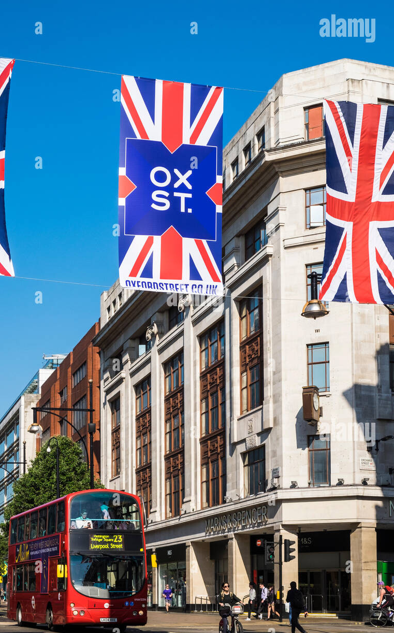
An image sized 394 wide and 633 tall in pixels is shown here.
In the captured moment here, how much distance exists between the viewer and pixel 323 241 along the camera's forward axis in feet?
154

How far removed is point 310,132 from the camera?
4814 cm

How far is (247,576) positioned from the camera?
5145cm

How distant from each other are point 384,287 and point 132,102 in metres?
8.73

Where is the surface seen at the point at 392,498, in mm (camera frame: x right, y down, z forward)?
(9307, 8677, 44190)

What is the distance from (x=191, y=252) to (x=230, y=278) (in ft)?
105

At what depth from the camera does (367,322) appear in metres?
45.4

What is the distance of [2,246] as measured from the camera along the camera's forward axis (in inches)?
834

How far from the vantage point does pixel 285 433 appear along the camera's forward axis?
46.1m

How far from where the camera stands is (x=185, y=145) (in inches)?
909

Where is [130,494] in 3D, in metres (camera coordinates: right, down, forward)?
(-2.16, 5.82, 30.21)

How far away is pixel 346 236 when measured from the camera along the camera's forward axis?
2595 cm

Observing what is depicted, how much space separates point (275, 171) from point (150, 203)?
27.6 metres

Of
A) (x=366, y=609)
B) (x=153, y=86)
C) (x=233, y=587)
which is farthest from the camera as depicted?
(x=233, y=587)

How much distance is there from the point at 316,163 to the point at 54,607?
26.7 meters

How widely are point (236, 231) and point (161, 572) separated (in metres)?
27.4

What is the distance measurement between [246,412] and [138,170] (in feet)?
99.4

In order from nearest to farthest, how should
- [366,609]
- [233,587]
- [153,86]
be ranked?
1. [153,86]
2. [366,609]
3. [233,587]

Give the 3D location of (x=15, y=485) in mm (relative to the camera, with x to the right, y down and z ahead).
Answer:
(-13116, 12236, 67018)

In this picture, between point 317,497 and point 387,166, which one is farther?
point 317,497

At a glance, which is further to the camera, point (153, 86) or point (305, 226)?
point (305, 226)

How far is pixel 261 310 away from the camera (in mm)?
50450
